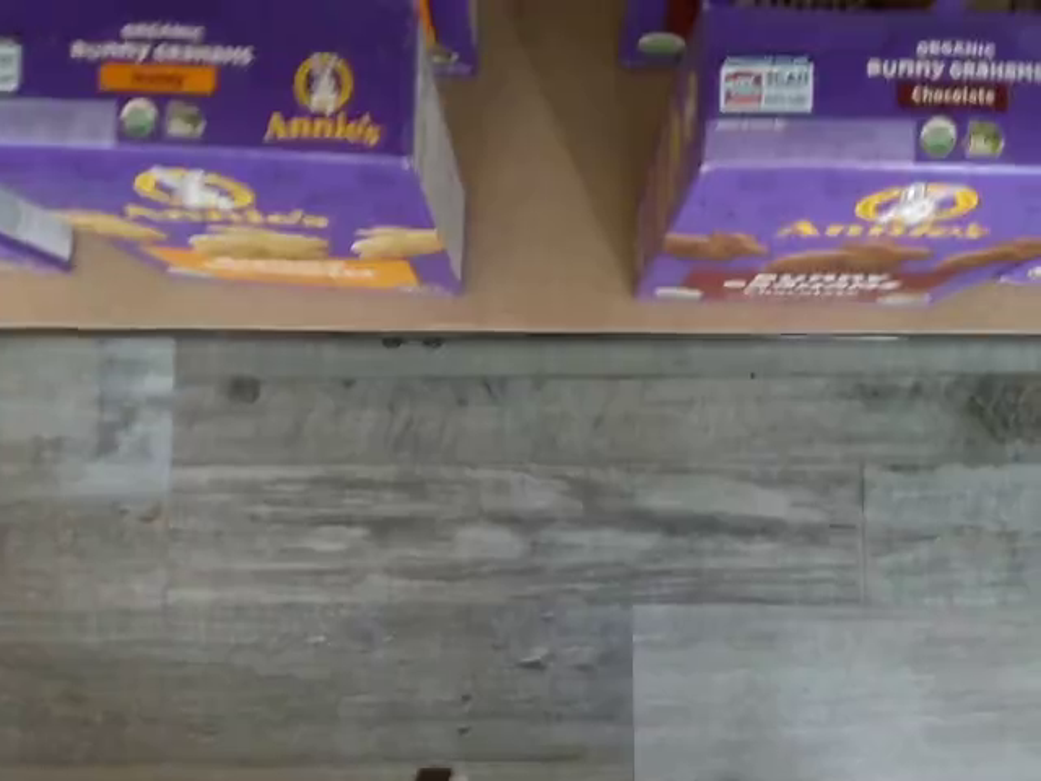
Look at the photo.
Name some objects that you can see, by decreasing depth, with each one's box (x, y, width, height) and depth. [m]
1. purple cracker box: [0, 0, 464, 295]; 0.269 m
2. purple cracker box: [639, 0, 402, 306]; 0.267 m

